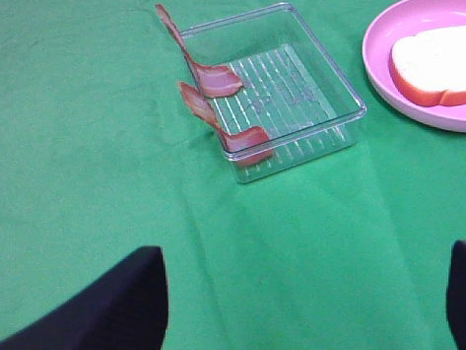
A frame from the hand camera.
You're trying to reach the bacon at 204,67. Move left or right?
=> left
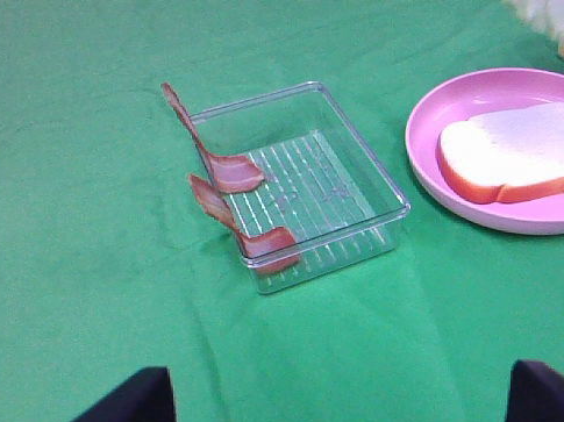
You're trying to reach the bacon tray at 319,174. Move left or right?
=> left
